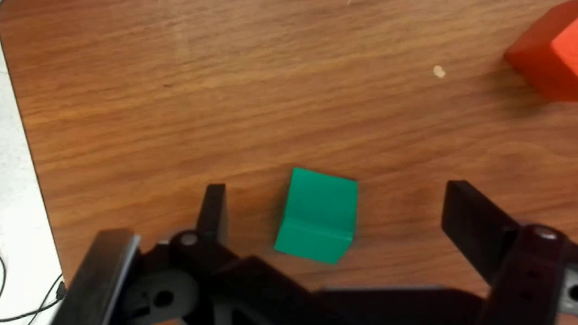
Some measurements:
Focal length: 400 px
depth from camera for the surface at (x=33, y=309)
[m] 1.024m, roughly.
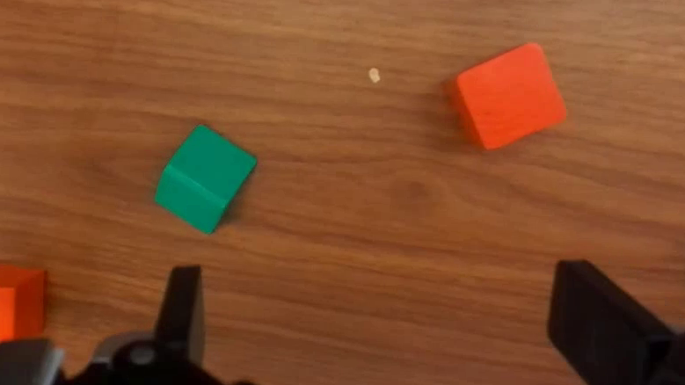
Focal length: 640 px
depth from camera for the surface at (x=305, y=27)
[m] 0.260m, roughly.
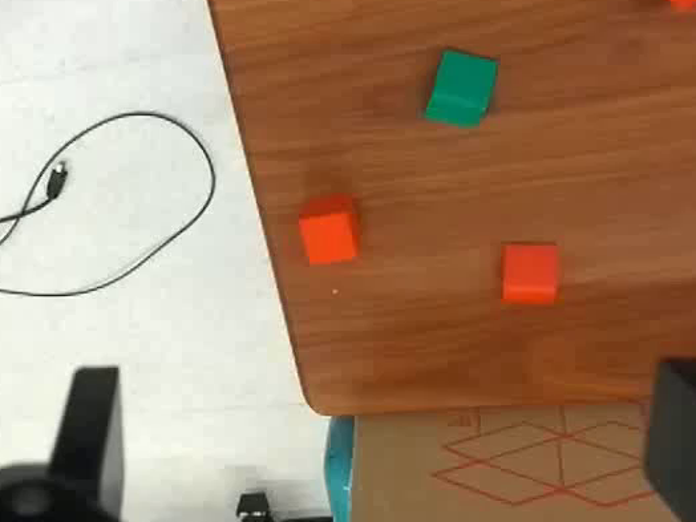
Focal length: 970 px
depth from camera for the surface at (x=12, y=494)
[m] 0.108m, roughly.
